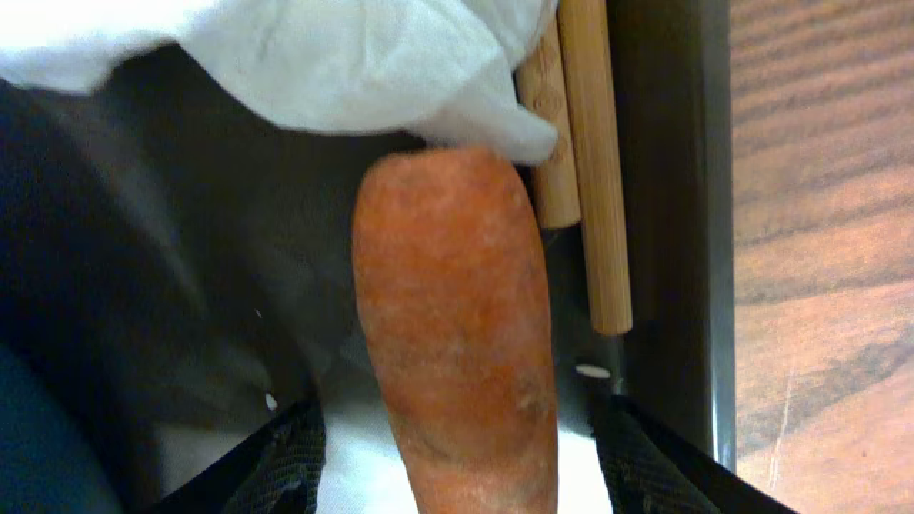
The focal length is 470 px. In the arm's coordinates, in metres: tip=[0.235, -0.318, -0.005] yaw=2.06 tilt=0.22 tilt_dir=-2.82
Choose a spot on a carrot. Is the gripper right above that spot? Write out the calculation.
Carrot: at (452, 290)
Where the gripper would land: (456, 420)
Offset right in the picture: about -0.002 m
Offset up in the picture: about 0.037 m
Picture right, in the arm's axes = (cos(yaw), sin(yaw)) = (cos(2.06), sin(2.06)) = (-0.470, 0.883)
Picture up, in the arm's axes = (-sin(yaw), cos(yaw)) = (-0.883, -0.470)
Move = offset right * picture right + offset up * picture up = -0.002 * (-0.470, 0.883) + 0.037 * (-0.883, -0.470) = (-0.032, -0.019) m
New position = tip + move = (0.235, -0.318) + (-0.032, -0.019) = (0.203, -0.337) m
Distance to move = sqrt((-0.032)^2 + (-0.019)^2) = 0.037 m
Lined up (within 0.02 m)? 0.037 >= 0.02, so no
